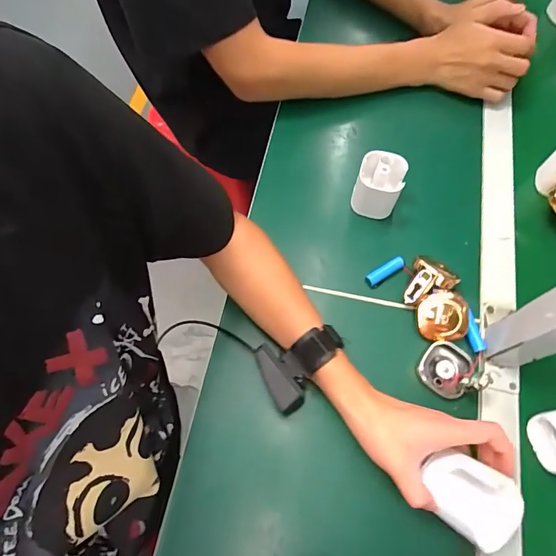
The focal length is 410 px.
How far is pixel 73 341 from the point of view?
0.878 ft

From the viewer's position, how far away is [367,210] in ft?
1.720

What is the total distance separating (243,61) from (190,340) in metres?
0.893

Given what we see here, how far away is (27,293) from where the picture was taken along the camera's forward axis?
9.83 inches

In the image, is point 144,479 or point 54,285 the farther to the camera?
point 144,479

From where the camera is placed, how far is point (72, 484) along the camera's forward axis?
310 millimetres

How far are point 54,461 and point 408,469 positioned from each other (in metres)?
0.281

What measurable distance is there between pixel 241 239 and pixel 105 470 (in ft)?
0.804

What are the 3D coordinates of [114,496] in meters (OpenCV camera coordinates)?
(-0.133, 0.178, 0.336)

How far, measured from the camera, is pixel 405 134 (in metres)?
0.591

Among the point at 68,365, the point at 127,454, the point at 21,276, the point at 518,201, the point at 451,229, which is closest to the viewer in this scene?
the point at 21,276

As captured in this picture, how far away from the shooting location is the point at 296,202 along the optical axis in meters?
0.607

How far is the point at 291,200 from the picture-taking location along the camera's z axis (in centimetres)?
60.7

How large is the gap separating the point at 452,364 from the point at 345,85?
0.411 metres

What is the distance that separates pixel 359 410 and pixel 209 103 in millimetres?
540

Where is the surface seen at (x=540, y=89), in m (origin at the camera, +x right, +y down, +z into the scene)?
(0.419, -0.300, 0.658)

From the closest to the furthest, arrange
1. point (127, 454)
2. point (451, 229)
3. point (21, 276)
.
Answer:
point (21, 276) → point (127, 454) → point (451, 229)

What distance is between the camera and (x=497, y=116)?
0.606 metres

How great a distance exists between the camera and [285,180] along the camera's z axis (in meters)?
0.602

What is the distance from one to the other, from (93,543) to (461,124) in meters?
0.677

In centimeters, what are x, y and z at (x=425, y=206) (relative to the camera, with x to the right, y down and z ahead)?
(19.8, -9.6, 55.4)

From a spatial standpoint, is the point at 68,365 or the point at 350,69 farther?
the point at 350,69
